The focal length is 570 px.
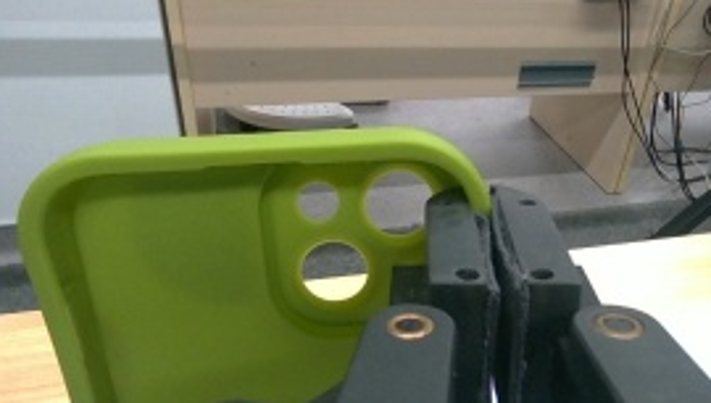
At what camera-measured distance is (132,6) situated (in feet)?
3.82

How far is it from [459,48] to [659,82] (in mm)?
607

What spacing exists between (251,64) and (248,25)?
0.09 metres

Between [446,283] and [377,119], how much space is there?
6.652 feet

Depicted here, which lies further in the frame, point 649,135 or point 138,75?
point 649,135

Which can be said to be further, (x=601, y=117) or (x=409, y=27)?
(x=601, y=117)

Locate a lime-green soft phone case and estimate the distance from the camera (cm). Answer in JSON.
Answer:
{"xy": [206, 293], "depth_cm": 12.0}

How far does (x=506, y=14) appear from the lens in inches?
52.27

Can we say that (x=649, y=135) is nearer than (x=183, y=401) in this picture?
No

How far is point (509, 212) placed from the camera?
0.10 meters

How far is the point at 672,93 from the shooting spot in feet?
5.01

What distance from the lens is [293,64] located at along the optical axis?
132.4 cm

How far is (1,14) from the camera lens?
113.9 centimetres

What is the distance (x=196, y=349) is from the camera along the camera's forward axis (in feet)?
0.41

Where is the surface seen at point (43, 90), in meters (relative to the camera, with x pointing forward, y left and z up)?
(1.224, 0.621, 0.223)

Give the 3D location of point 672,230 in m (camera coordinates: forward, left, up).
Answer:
(1.357, -0.801, -0.073)

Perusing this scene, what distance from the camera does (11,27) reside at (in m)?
1.15

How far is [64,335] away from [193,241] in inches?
1.08
